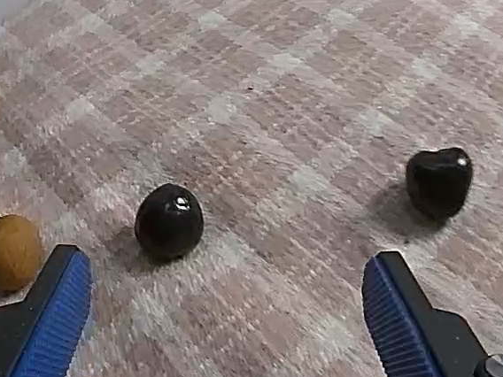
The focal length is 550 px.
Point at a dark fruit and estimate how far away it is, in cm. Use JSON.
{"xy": [172, 218], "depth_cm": 18.1}
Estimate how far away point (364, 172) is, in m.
0.202
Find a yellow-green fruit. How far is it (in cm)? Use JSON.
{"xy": [9, 246], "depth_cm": 17.7}
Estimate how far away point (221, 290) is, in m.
0.178
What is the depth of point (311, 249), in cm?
18.5
